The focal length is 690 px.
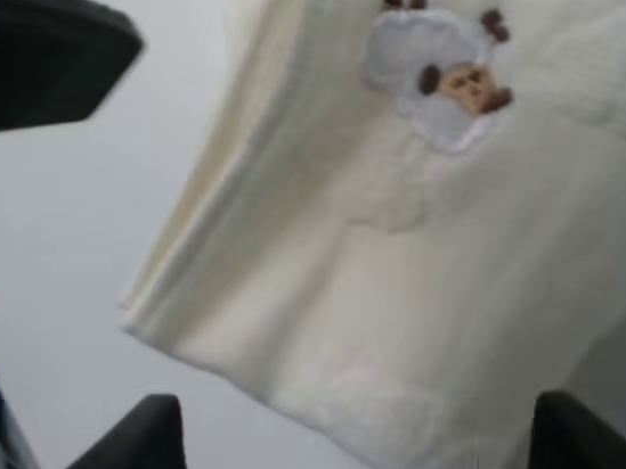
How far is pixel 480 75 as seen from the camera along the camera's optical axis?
0.17 meters

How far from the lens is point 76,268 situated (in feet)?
1.07

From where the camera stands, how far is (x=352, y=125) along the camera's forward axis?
0.19m

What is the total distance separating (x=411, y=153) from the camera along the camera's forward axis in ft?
0.60

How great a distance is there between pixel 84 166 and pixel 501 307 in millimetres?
212

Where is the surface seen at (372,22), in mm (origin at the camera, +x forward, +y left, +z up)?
(185, -16, 56)

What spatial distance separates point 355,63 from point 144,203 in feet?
0.44

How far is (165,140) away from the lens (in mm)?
276

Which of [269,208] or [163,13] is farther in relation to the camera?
[163,13]

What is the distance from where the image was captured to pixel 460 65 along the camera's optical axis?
0.581 feet

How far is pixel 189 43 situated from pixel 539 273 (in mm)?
160

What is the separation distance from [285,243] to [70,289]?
17.2cm

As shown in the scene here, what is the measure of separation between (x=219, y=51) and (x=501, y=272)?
0.444ft

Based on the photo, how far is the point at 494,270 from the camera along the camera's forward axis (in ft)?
0.57

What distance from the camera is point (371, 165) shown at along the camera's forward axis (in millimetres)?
190

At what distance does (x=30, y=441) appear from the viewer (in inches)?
14.43

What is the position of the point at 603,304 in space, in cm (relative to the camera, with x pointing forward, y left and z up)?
(16.4, -6.9, -1.7)

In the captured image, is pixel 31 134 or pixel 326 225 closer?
pixel 326 225

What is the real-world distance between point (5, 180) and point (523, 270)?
291 millimetres

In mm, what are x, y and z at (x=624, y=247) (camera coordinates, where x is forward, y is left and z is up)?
(160, -72, -3)
